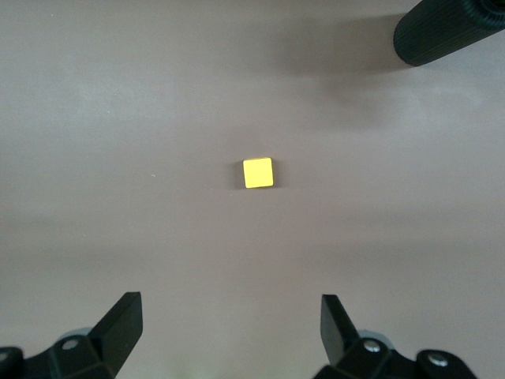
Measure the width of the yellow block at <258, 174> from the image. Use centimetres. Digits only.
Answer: 5.0
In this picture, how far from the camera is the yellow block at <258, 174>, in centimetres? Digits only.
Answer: 54.2
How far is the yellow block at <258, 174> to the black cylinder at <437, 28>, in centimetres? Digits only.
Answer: 33.8
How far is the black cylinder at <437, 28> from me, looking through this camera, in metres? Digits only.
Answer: 0.420
